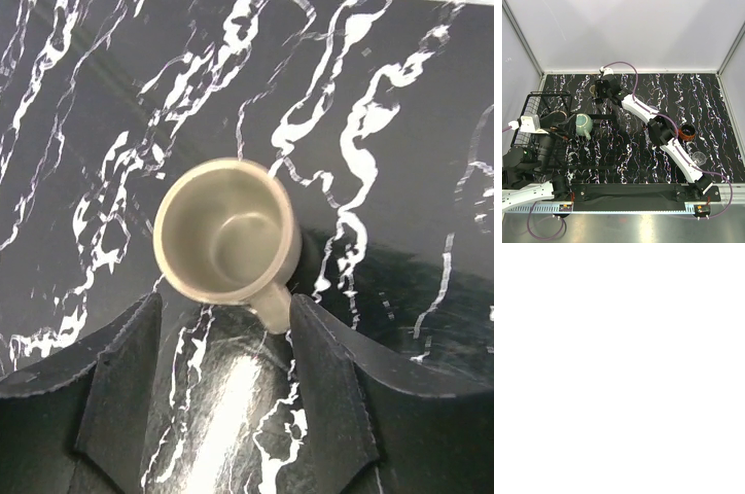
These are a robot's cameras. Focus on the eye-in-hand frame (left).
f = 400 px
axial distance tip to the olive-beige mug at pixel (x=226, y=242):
2.9 in
